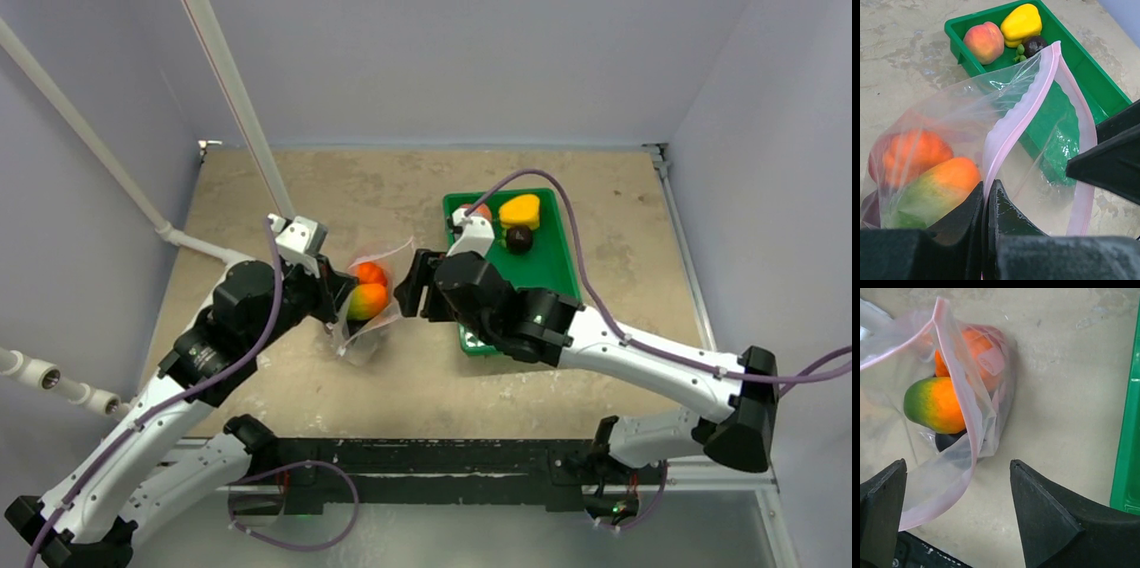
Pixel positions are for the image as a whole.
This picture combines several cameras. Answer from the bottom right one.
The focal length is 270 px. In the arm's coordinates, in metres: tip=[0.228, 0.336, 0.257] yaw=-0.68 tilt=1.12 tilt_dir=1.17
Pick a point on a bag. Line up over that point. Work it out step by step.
Bag: at (863, 409)
Where the gripper would land: (1049, 481)
Error right in the picture ~ -0.347 m
Error up in the picture ~ 0.145 m
Picture right, in the arm's axes = (cos(yaw), sin(yaw)) = (cos(-0.68), sin(-0.68)) = (0.778, -0.629)
Picture up, in the arm's axes = (-sin(yaw), cos(yaw)) = (0.629, 0.778)
Move = error right * picture right + error up * picture up = -0.347 * (0.778, -0.629) + 0.145 * (0.629, 0.778) = (-0.179, 0.331) m
Target = tip + move = (0.228, 0.336) + (-0.179, 0.331) = (0.049, 0.667) m
Length of the move = sqrt((-0.179)**2 + 0.331**2) = 0.376 m
Already lined up (within 0.02 m)? 0.376 >= 0.02, so no
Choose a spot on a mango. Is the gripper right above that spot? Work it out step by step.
Mango: at (935, 404)
Where the gripper would land: (1049, 481)
Error right in the picture ~ -0.074 m
Error up in the picture ~ 0.074 m
Picture right, in the arm's axes = (cos(yaw), sin(yaw)) = (cos(-0.68), sin(-0.68)) = (0.778, -0.629)
Picture up, in the arm's axes = (-sin(yaw), cos(yaw)) = (0.629, 0.778)
Move = error right * picture right + error up * picture up = -0.074 * (0.778, -0.629) + 0.074 * (0.629, 0.778) = (-0.011, 0.104) m
Target = tip + move = (0.228, 0.336) + (-0.011, 0.104) = (0.217, 0.440) m
Length of the move = sqrt((-0.011)**2 + 0.104**2) = 0.105 m
Lined up (within 0.02 m)? 0.105 >= 0.02, so no
